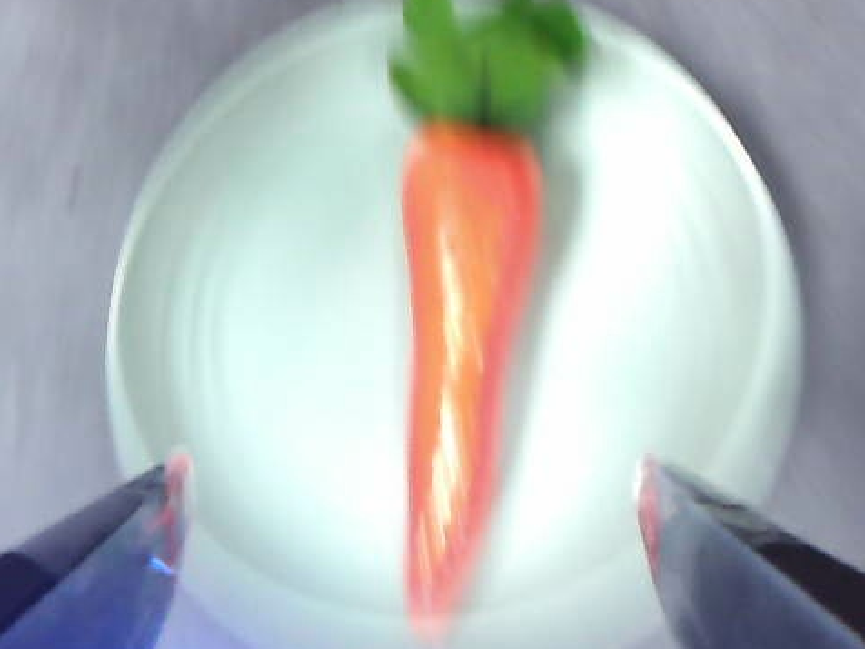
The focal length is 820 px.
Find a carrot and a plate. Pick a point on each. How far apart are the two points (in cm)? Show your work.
Carrot: pixel (467, 288), depth ≈ 22.5 cm
Plate: pixel (260, 322), depth ≈ 27.9 cm
Offset across the image ≈ 6.8 cm
Depth offset = 27.9 - 22.5 = 5.4 cm
Straight-line distance = sqrt(offset across the image^2 + depth offset^2) = sqrt(6.8^2 + 5.4^2) = 8.7 cm
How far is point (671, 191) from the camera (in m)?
0.239
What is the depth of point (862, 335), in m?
0.227
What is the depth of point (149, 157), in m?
0.302
